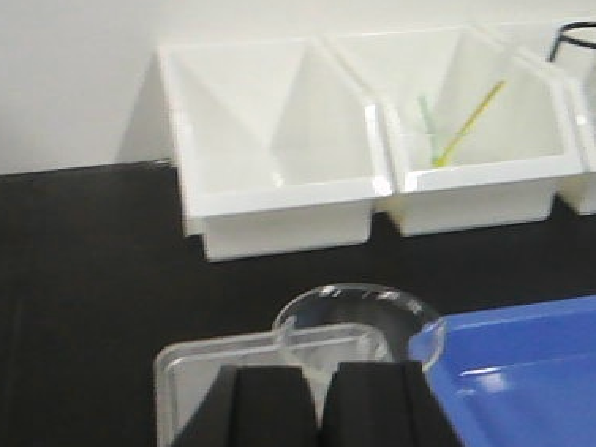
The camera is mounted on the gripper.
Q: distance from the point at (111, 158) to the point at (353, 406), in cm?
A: ~69 centimeters
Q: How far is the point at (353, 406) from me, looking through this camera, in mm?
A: ~103 millimeters
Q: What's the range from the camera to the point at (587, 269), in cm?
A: ~58 centimeters
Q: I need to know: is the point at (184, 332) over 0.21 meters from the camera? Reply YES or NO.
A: YES
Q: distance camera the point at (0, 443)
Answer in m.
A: ~0.44 meters
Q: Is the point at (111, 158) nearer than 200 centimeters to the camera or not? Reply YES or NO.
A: YES
